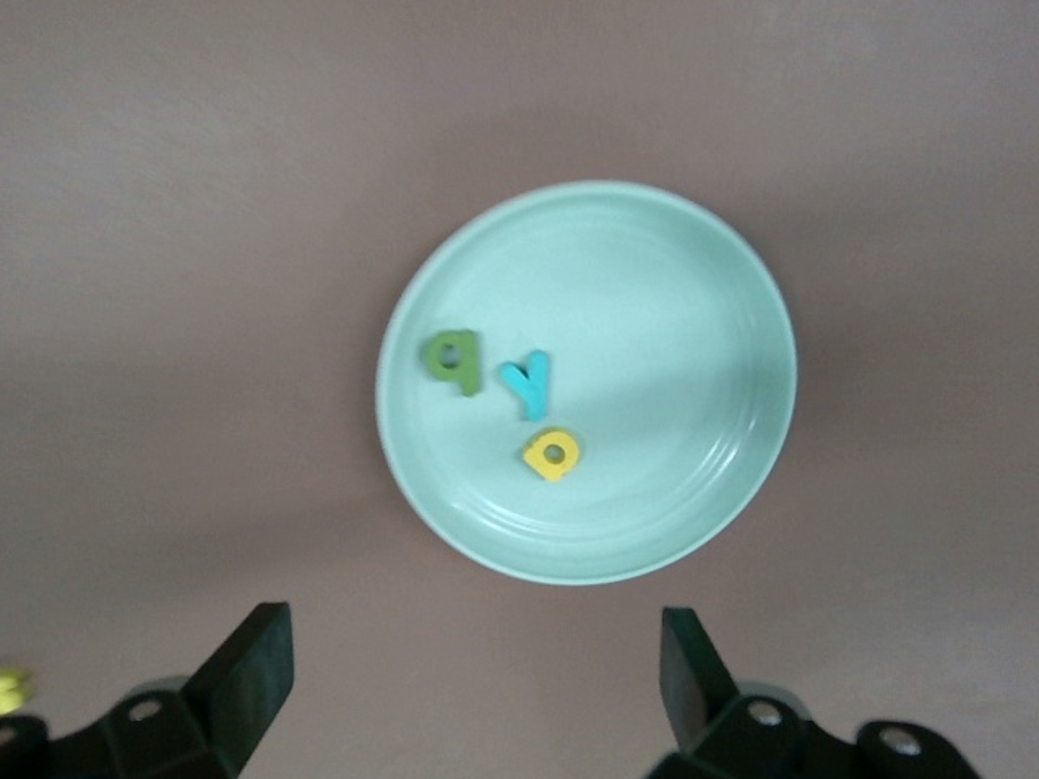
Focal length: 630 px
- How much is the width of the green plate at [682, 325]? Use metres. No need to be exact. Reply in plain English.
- Approximately 0.20 meters.
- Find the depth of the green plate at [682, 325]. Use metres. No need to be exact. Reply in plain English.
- Estimated at 0.31 meters.
